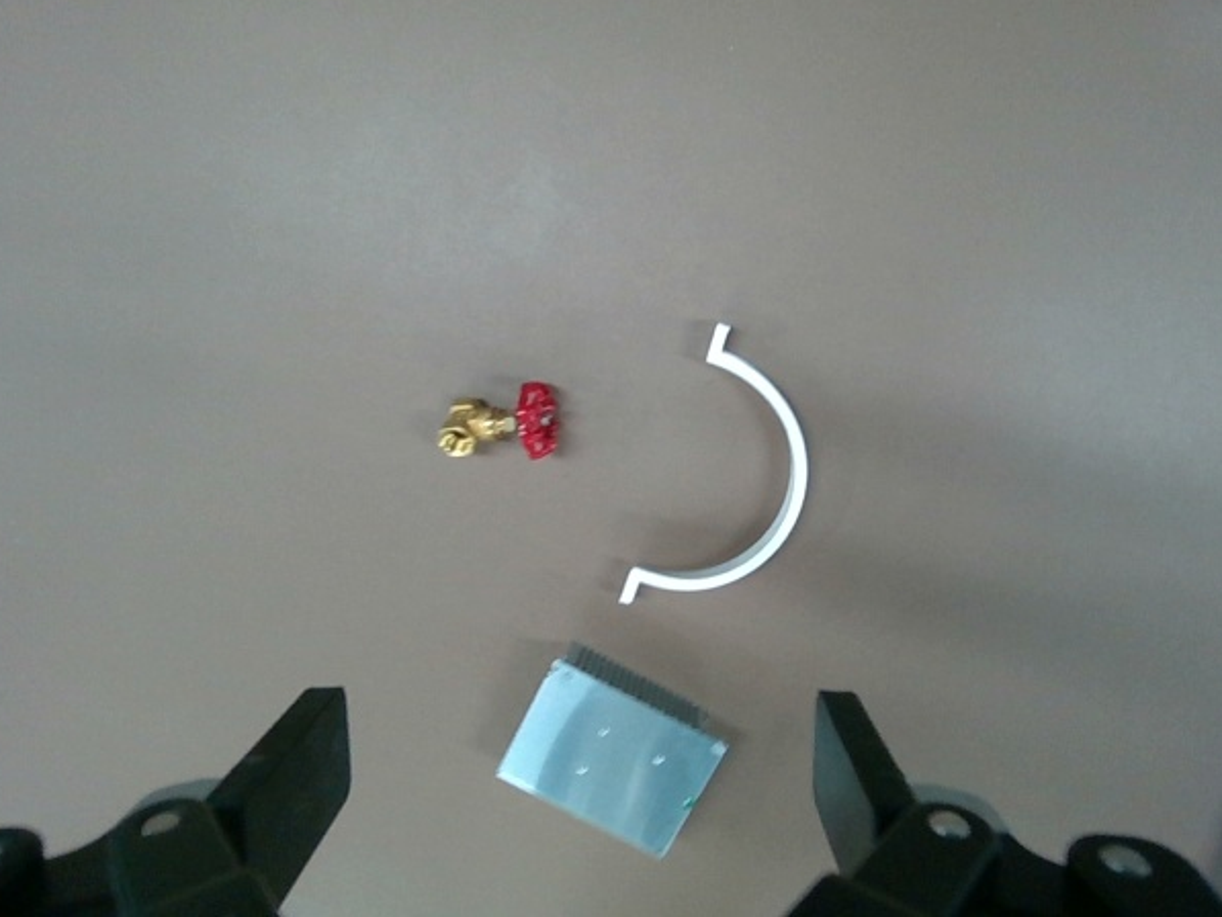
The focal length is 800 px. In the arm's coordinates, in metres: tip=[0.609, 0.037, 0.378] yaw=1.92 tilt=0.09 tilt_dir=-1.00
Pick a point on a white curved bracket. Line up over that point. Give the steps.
White curved bracket: at (797, 475)
Where the gripper would land: (664, 464)
Error right in the image ≈ 0.087 m
Error up in the image ≈ -0.005 m
Image right, in the arm's axes = (cos(yaw), sin(yaw)) = (cos(1.92), sin(1.92)) = (-0.342, 0.940)
Image up, in the arm's axes = (-sin(yaw), cos(yaw)) = (-0.940, -0.342)
Move = error right · image right + error up · image up = 0.087 · (-0.342, 0.940) + (-0.005) · (-0.940, -0.342) = (-0.025, 0.083) m
New position = tip + move = (0.609, 0.037) + (-0.025, 0.083) = (0.584, 0.120) m
Distance to move = √((-0.025)² + 0.083²) = 0.087 m
Already lined up (within 0.02 m)? 0.087 ≥ 0.02, so no
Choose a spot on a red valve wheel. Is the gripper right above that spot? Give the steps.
Red valve wheel: at (537, 424)
Where the gripper would land: (664, 464)
Error right in the image ≈ -0.079 m
Error up in the image ≈ 0.032 m
Image right, in the arm's axes = (cos(yaw), sin(yaw)) = (cos(1.92), sin(1.92)) = (-0.342, 0.940)
Image up, in the arm's axes = (-sin(yaw), cos(yaw)) = (-0.940, -0.342)
Move = error right · image right + error up · image up = -0.079 · (-0.342, 0.940) + 0.032 · (-0.940, -0.342) = (-0.003, -0.085) m
New position = tip + move = (0.609, 0.037) + (-0.003, -0.085) = (0.606, -0.048) m
Distance to move = √((-0.003)² + (-0.085)²) = 0.085 m
Lined up (within 0.02 m)? 0.085 ≥ 0.02, so no
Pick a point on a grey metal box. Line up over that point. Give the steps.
Grey metal box: at (608, 752)
Where the gripper would land: (664, 464)
Error right in the image ≈ -0.039 m
Error up in the image ≈ -0.193 m
Image right, in the arm's axes = (cos(yaw), sin(yaw)) = (cos(1.92), sin(1.92)) = (-0.342, 0.940)
Image up, in the arm's axes = (-sin(yaw), cos(yaw)) = (-0.940, -0.342)
Move = error right · image right + error up · image up = -0.039 · (-0.342, 0.940) + (-0.193) · (-0.940, -0.342) = (0.195, 0.029) m
New position = tip + move = (0.609, 0.037) + (0.195, 0.029) = (0.804, 0.066) m
Distance to move = √(0.195² + 0.029²) = 0.197 m
Already lined up (within 0.02 m)? 0.197 ≥ 0.02, so no
